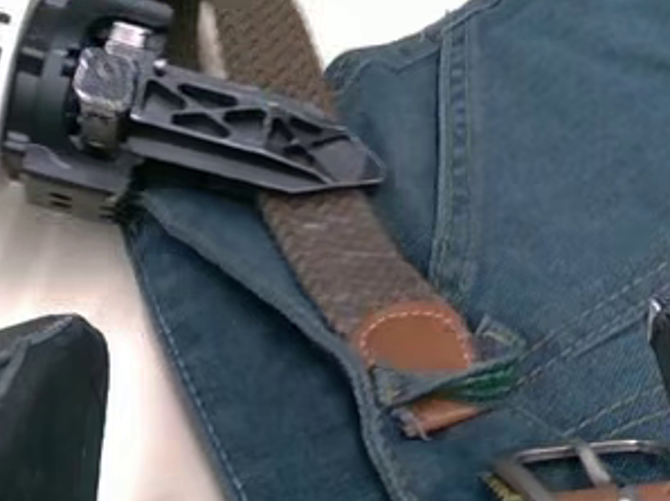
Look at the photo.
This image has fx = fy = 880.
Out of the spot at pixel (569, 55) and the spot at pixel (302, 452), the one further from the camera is the spot at pixel (569, 55).
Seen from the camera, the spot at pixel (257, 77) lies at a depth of 30.5 centimeters.
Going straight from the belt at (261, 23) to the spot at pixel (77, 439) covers 25.7 centimeters.
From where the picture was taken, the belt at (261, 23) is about 32.2 centimeters away.
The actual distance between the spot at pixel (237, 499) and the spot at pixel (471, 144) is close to 15.2 centimeters.
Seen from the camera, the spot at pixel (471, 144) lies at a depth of 31.2 centimeters.
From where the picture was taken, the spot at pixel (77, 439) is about 8.5 centimeters away.
